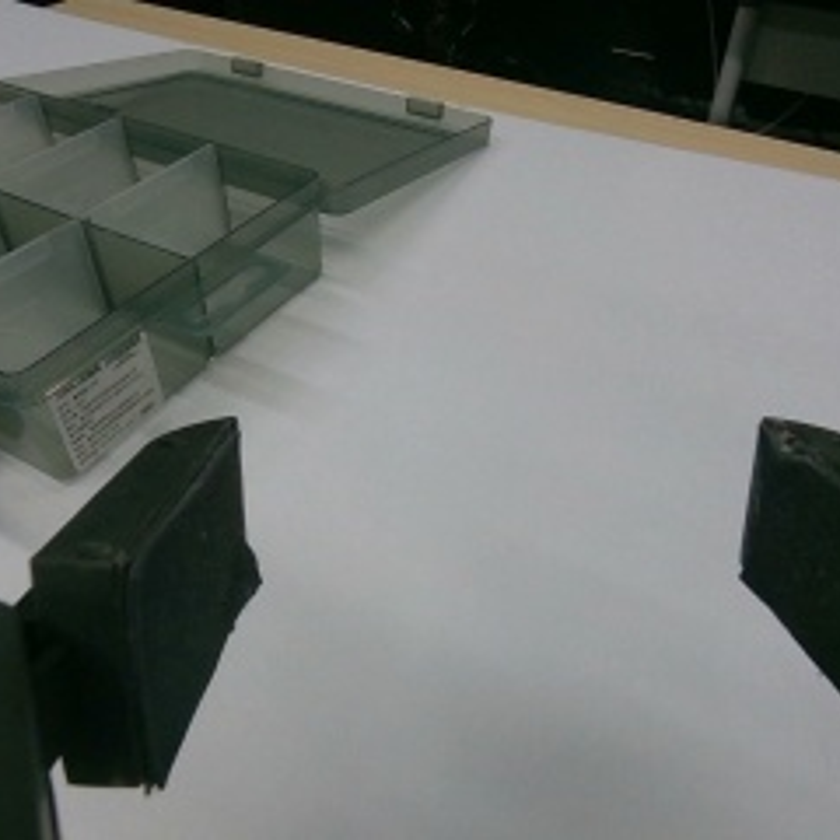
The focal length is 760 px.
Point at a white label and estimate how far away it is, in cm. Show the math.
Location: (103, 400)
Edges: (61, 433), (156, 373)
Apparent size = √((156 − 61)² + (433 − 373)²) = 112 px
Real size ≈ 3.3 cm
Depth = focal length × real size ÷ apparent size = 760 × 3.3 ÷ 112 = 22.4 cm
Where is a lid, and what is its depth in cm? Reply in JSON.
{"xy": [372, 138], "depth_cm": 37.5}
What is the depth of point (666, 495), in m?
0.216
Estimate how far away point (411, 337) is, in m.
0.266
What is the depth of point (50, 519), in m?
0.206
